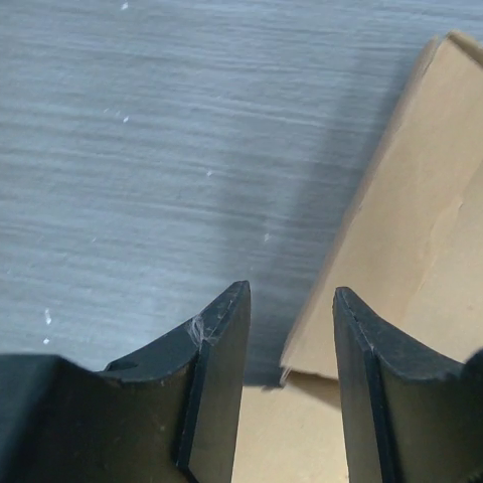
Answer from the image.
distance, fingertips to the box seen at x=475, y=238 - 6.1 in
